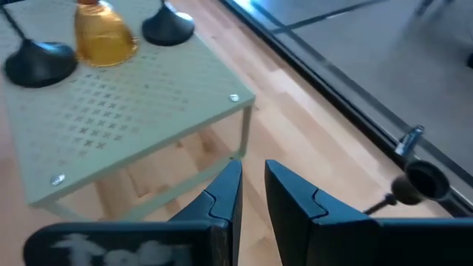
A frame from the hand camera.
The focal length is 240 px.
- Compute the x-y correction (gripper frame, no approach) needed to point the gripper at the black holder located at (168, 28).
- 94 millimetres to the left; 72 millimetres up
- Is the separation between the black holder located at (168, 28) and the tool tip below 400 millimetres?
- yep
